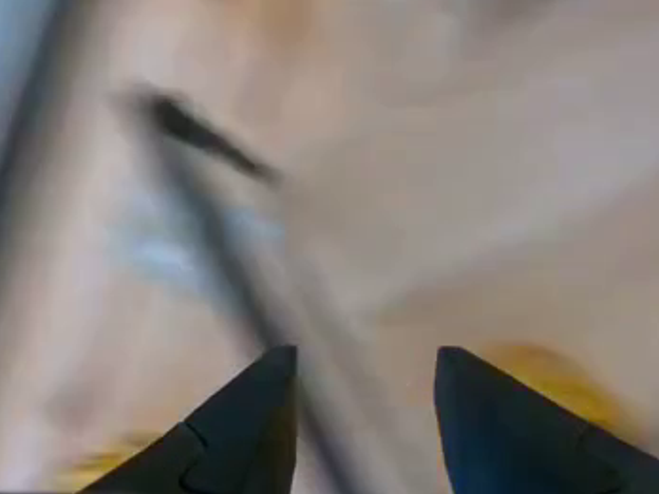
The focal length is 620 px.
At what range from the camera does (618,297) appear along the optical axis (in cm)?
28.7

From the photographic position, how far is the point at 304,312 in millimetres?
355

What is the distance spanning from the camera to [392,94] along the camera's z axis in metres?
0.36

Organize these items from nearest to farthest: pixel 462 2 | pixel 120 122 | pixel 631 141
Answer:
pixel 631 141, pixel 462 2, pixel 120 122

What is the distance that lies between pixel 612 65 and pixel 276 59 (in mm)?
185

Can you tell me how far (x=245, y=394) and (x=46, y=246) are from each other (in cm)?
34.8

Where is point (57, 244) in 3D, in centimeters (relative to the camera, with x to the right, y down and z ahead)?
(-17.2, -0.2, 38.4)

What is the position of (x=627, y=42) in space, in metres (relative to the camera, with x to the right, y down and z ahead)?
(0.142, -0.097, 0.297)

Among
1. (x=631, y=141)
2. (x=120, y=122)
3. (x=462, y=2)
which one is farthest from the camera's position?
(x=120, y=122)

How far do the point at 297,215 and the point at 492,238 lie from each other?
0.10m

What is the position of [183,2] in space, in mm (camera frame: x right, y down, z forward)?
(-91, -151, 385)

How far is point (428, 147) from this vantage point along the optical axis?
30.8 cm

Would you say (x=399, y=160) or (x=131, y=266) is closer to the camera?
(x=399, y=160)

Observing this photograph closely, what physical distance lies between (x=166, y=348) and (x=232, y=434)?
12.29 inches

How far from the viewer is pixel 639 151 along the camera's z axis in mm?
292

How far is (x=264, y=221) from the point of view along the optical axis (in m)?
0.36

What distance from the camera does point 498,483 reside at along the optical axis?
0.08 meters

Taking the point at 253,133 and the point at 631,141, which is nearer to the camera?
the point at 631,141

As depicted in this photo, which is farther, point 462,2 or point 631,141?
point 462,2

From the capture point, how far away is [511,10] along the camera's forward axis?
1.154 ft

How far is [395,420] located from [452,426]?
25.8cm

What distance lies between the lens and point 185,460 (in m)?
0.06

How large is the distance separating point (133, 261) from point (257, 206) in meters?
0.09
